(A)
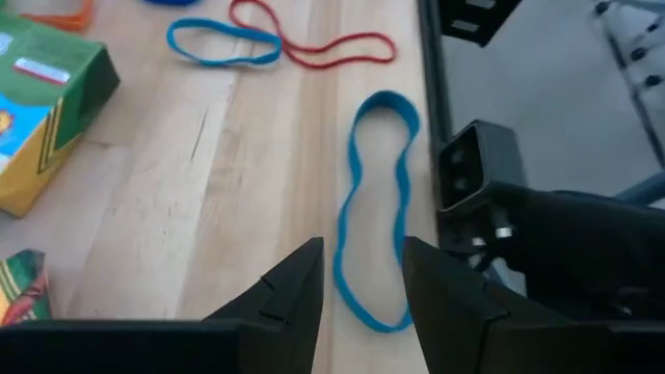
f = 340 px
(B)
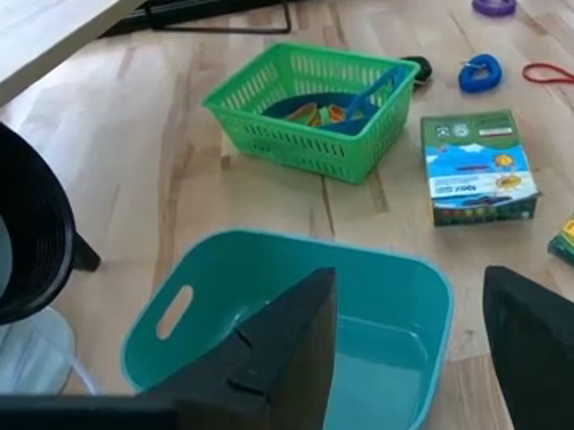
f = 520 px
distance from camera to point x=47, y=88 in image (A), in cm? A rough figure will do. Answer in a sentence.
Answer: It's roughly 16cm from the lens.
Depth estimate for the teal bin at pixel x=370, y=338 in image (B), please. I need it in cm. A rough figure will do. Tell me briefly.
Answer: Roughly 31cm from the viewpoint.
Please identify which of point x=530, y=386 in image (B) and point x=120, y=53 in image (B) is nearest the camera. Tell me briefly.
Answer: Looks like point x=530, y=386 in image (B).
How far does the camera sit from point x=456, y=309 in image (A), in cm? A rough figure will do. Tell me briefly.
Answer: 7cm, roughly.
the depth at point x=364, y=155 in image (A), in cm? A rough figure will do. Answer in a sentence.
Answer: It's about 22cm away.
